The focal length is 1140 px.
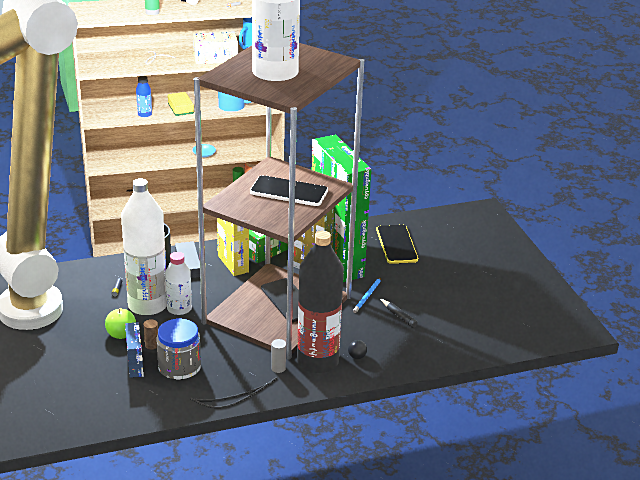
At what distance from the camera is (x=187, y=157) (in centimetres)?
367.9

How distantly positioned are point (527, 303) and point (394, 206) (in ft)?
5.157

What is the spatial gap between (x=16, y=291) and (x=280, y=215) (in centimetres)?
57.8

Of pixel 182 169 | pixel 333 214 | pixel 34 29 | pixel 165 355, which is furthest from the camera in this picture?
pixel 182 169

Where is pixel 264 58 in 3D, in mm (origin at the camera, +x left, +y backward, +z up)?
(104, -2137, 339)

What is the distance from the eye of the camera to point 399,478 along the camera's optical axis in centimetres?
298.8

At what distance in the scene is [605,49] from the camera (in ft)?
17.461

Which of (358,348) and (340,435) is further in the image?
(340,435)

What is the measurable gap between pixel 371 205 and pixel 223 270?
1536 mm

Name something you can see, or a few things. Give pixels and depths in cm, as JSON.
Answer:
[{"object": "cylinder", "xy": [150, 334], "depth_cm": 237.5}]

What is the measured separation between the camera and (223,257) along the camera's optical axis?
2659 mm

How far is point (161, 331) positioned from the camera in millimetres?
2292

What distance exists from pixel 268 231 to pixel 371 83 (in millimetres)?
2796

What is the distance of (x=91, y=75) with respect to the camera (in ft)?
11.172

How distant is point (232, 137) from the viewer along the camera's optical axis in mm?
3800

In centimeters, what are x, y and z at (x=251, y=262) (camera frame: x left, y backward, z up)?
(16.0, -267.3, -5.3)

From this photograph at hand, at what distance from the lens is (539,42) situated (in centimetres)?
536.5

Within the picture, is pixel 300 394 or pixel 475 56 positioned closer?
pixel 300 394
